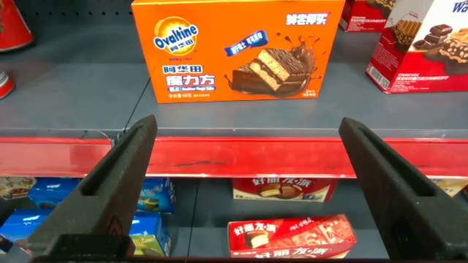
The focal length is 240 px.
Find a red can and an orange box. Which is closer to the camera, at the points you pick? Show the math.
Red can: at (17, 36), depth ≈ 36.6 cm
Orange box: at (235, 50), depth ≈ 22.3 cm
Comparison: 22.3 < 36.6
Answer: orange box
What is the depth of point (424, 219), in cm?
6.8
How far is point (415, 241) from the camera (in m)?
0.07
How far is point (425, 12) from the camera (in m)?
0.21
